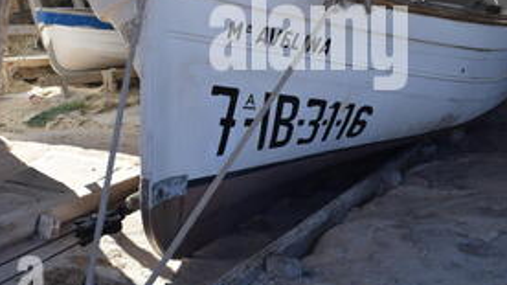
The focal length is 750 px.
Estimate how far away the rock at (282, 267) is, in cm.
407.4
